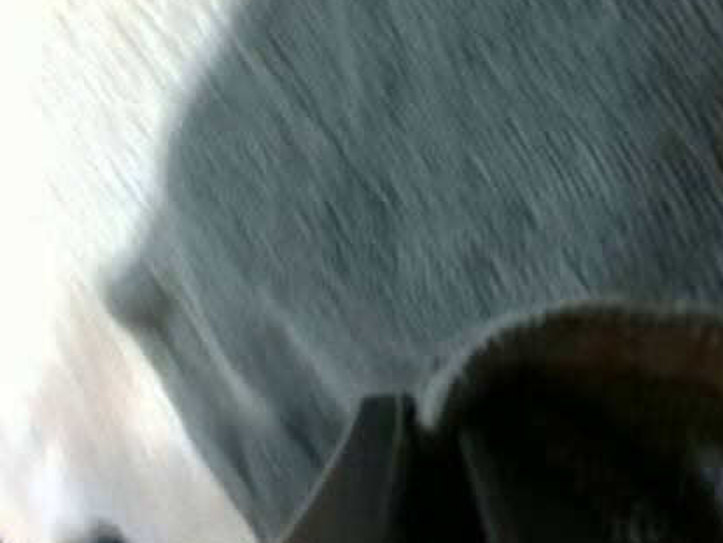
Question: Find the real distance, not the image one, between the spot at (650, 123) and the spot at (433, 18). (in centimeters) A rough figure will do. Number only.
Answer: 5

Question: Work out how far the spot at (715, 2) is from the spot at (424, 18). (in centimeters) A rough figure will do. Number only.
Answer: 6

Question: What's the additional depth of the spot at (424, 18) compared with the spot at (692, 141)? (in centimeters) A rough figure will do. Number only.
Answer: 4

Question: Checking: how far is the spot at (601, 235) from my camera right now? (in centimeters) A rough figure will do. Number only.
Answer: 17

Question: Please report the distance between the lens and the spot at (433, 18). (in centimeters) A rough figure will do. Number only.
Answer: 19

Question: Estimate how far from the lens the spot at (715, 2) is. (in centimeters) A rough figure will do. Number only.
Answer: 14

